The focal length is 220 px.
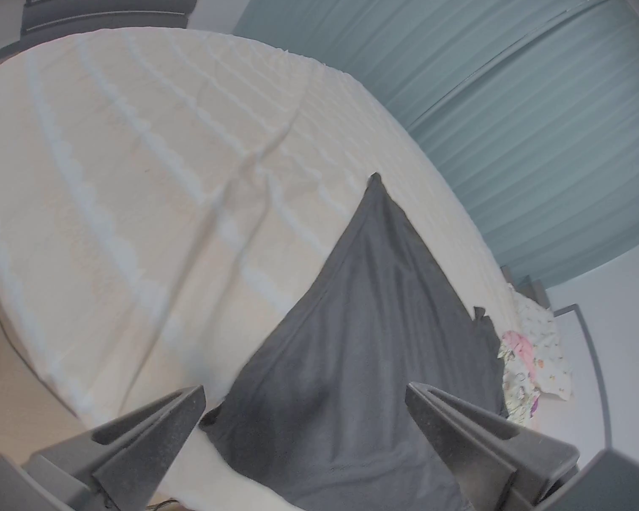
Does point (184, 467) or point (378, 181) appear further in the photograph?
point (378, 181)

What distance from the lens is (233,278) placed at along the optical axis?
0.148 metres

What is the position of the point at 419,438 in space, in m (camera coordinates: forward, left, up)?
(0.174, -0.110, -0.190)

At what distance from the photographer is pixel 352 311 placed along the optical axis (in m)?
0.196

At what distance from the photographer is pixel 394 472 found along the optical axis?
13.8cm

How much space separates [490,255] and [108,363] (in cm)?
153.1

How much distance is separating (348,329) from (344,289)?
1.51 inches

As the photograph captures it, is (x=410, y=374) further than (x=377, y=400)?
Yes

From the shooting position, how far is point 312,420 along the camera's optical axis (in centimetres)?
12.3

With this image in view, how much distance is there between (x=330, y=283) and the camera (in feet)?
0.650

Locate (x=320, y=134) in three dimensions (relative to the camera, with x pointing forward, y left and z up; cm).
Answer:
(35.7, -0.5, 20.8)

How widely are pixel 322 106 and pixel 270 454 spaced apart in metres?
0.582

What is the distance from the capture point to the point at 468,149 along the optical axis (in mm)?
1223

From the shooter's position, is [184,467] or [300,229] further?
[300,229]

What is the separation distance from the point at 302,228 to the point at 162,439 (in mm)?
196

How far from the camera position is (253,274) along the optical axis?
162mm

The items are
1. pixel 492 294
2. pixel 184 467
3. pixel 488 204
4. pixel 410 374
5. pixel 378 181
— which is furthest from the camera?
pixel 488 204

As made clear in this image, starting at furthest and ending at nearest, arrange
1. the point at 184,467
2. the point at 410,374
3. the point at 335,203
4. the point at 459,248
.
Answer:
the point at 459,248, the point at 335,203, the point at 410,374, the point at 184,467

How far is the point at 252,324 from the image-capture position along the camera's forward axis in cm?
14.1

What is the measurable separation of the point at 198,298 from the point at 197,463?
0.329ft

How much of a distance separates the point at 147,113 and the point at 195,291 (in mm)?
196

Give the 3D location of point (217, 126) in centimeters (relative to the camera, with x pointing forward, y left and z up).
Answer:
(21.4, 11.0, 14.7)

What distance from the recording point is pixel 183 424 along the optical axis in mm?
62
